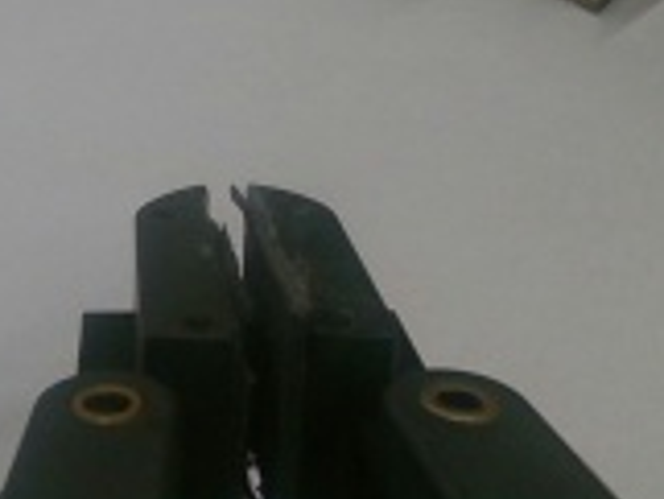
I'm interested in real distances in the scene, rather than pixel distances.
Measured point to point, the spot at pixel (278,237) and the spot at pixel (538,183) are 6.6 inches apart.
Between the spot at pixel (158,414) and the spot at pixel (360,76), the one closer to the camera is the spot at pixel (158,414).
Along the camera's viewing axis, the spot at pixel (595,101) is 11.0 inches out.
Measured from the camera, the farther of the spot at pixel (538,183) and the spot at pixel (278,237) is the spot at pixel (538,183).
